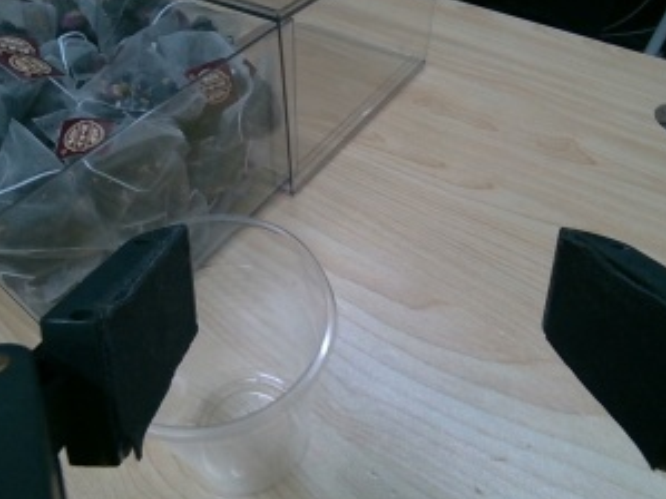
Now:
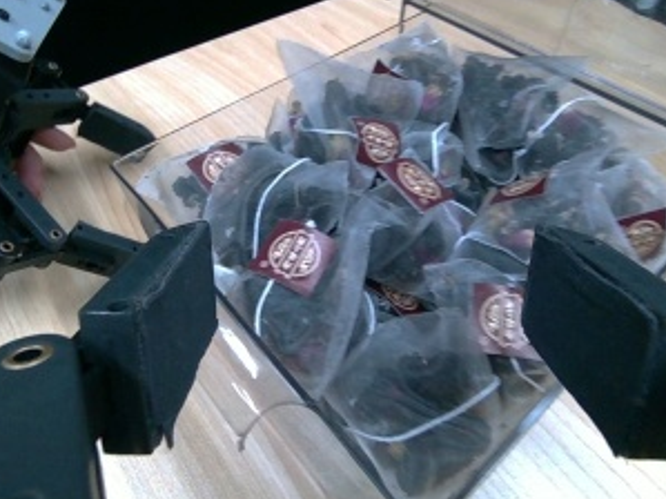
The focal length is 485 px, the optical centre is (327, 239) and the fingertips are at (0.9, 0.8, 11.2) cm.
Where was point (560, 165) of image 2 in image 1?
[131, 37]
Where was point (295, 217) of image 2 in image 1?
out of view
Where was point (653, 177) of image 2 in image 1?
[221, 43]
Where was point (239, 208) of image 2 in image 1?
out of view
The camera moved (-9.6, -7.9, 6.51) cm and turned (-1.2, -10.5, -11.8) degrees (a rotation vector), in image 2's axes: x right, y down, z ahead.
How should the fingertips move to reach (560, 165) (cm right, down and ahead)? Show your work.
Match in image 1: (131, 37)
Lens distortion: small
Without the rotation = (131, 37) rotated by (1.2, 10.5, 11.8) degrees = (270, 9)
Shift in x = 270 - 560 = -290 px
Pixels from centre = 270 - 327 = -57 px
Depth = (focal length * move right - pixels from centre * move ahead) / shift = (485 * (-9.6) - (-57) * 6.51) / (-290) = (-4656 - (-371.07)) / (-290) = -4284.93 / (-290) = 14.8 cm
Right of the camera = (x - centre x) * depth / focal length = (560 - 327) * 14.8 / 485 = 7.1 cm
Down from the camera = (y - centre y) * depth / focal length = (165 - 239) * 14.8 / 485 = -2.3 cm
From the fingertips = (right, down, depth) - fingertips = (7.1, -2.3, 14.8) - (0.9, 0.8, 11.2) = (6.2, -3.1, 3.6) cm
Would closing now pinch that exact spot? no
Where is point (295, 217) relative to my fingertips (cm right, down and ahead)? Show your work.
Match in image 1: out of view, so can't triangulate
Depth by eye ~ 15.6 cm
Right of the camera = (x - centre x) * depth / focal length = (295 - 327) * 15.6 / 485 = -1.0 cm
Down from the camera = (y - centre y) * depth / focal length = (217 - 239) * 15.6 / 485 = -0.7 cm
From the fingertips = (right, down, depth) - fingertips = (-1.0, -0.7, 15.6) - (0.9, 0.8, 11.2) = (-1.9, -1.5, 4.4) cm
Would closing now pinch that exact spot? no
